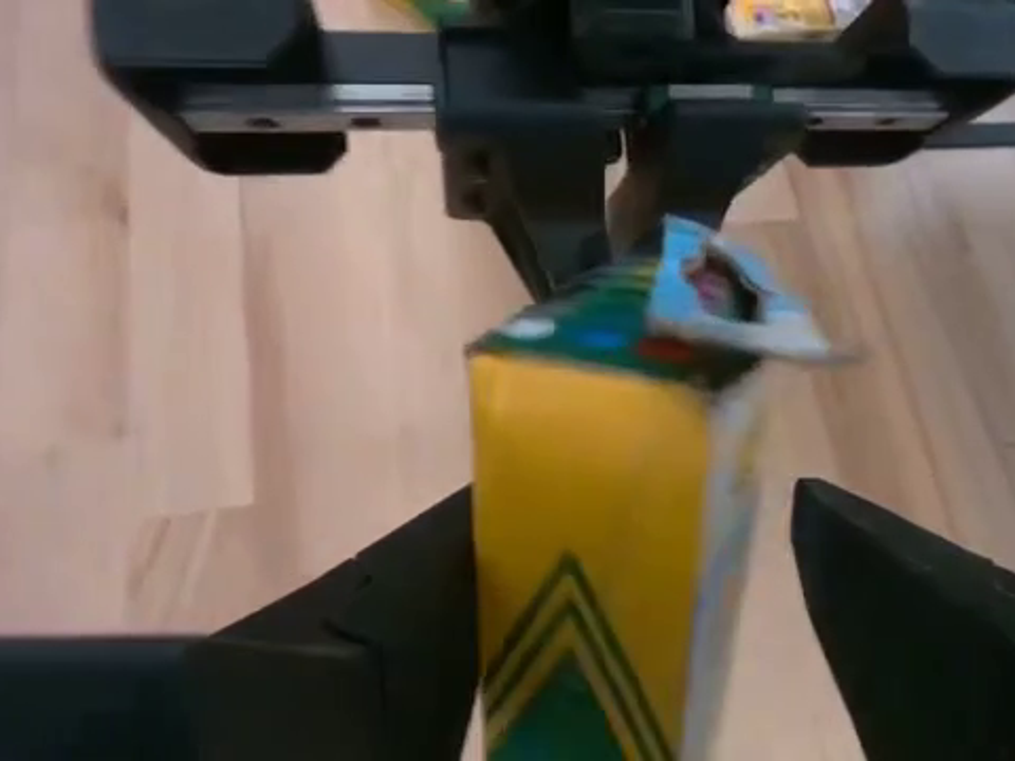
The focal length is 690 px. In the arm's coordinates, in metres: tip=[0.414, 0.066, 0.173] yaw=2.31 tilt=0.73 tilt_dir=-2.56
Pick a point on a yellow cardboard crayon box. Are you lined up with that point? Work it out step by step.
Yellow cardboard crayon box: at (612, 377)
Going straight down, the gripper lands at: (561, 586)
Gap right in the image ≈ -0.014 m (measured in the arm's xy plane; from this camera angle, the point appears right of the landing spot)
Gap up in the image ≈ 0.005 m
Image right, in the arm's axes = (cos(yaw), sin(yaw)) = (cos(2.31), sin(2.31)) = (-0.674, 0.739)
Image up, in the arm's axes = (-sin(yaw), cos(yaw)) = (-0.739, -0.674)
Move = gap right × image right + gap up × image up = -0.014 × (-0.674, 0.739) + 0.005 × (-0.739, -0.674) = (0.006, -0.014) m
Goal = tip + move = (0.414, 0.066) + (0.006, -0.014) = (0.420, 0.052) m
Distance to move = √(0.006² + (-0.014)²) = 0.015 m
Lined up (within 0.02 m)? 0.015 < 0.02, so yes
